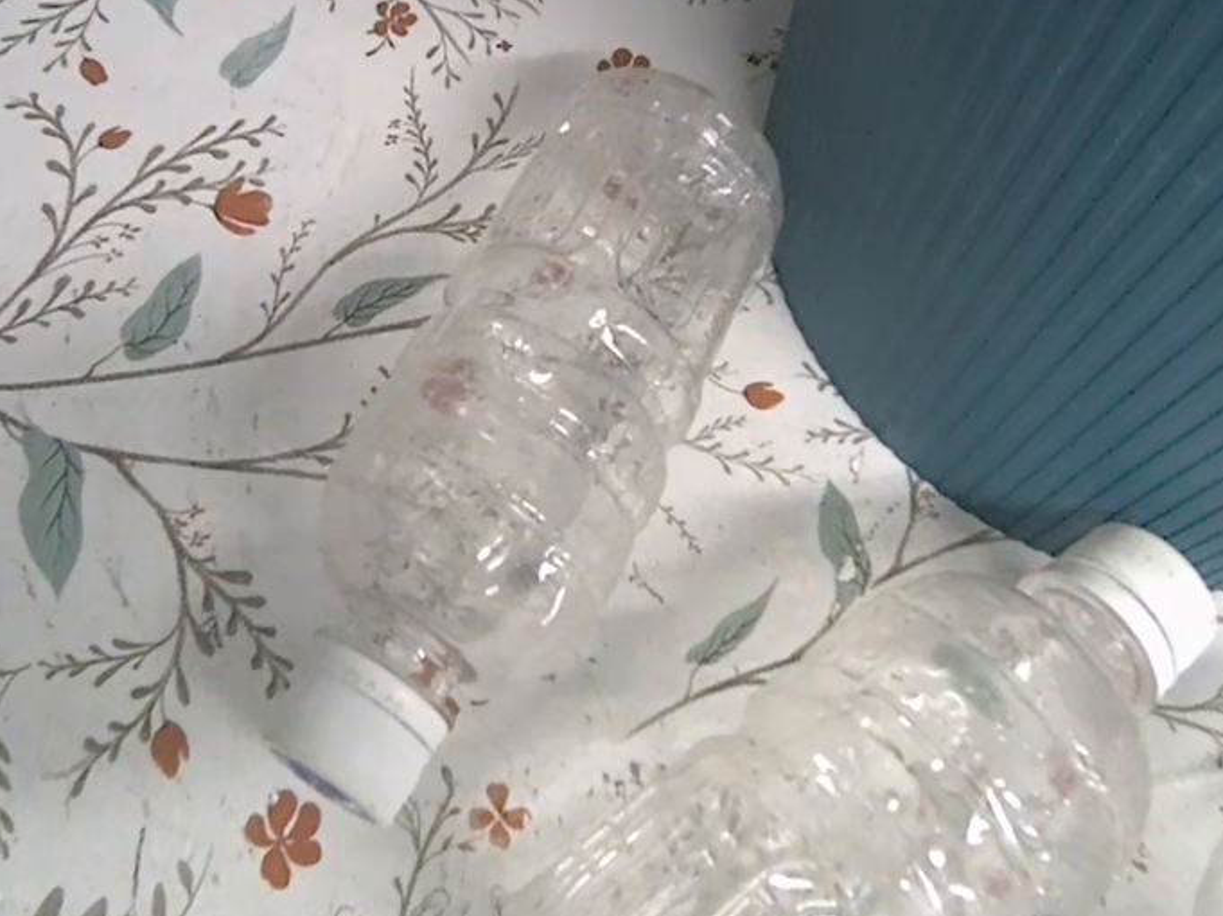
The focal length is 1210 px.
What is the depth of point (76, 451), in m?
0.292
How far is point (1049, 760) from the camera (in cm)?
21.4
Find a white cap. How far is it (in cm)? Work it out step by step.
Position in the image: (363, 726)
Edge pixels: (289, 692), (422, 771)
Size in the image = √((422 - 289)² + (771 - 692)²) = 155 px
True size ≈ 2.9 cm
Distance = focal length × true size / size in the image = 1210 × 2.9 / 155 = 22.6 cm
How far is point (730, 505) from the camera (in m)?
0.295
